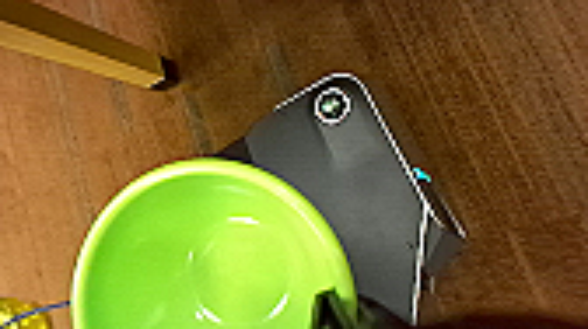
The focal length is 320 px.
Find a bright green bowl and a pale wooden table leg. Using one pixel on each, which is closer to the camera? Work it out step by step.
Bright green bowl: at (211, 253), depth: about 16.2 cm
Pale wooden table leg: at (40, 33), depth: about 64.0 cm
Comparison: 16.2 < 64.0
Closer to the camera: bright green bowl
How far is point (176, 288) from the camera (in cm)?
15.7
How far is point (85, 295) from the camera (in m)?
0.137
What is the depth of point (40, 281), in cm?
136.2
